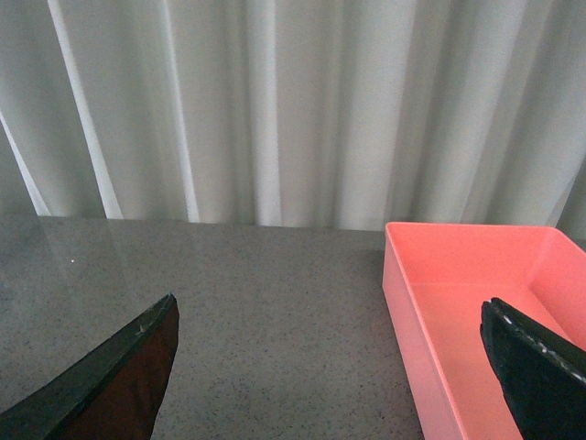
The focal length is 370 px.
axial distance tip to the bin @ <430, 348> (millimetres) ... 139
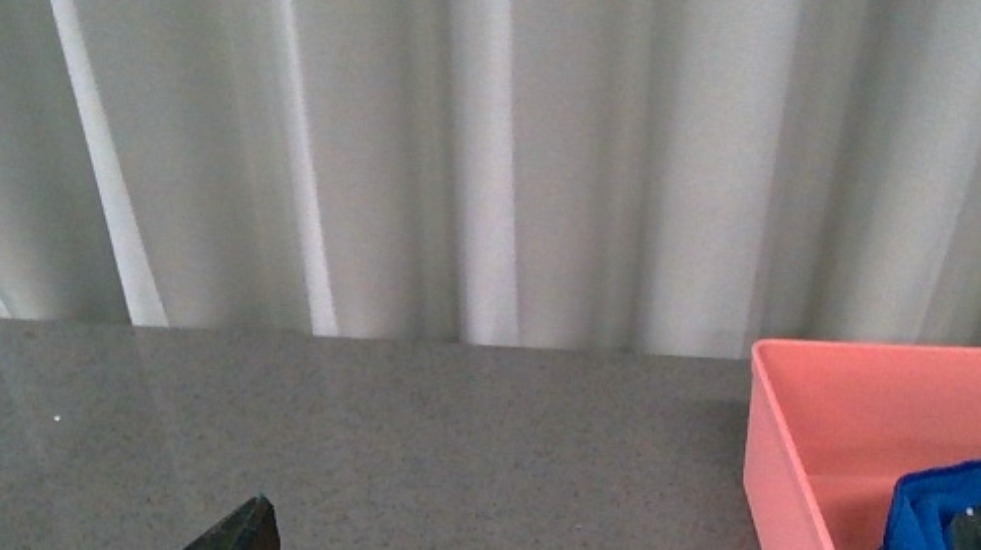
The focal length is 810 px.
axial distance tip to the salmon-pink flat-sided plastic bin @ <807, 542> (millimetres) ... 209
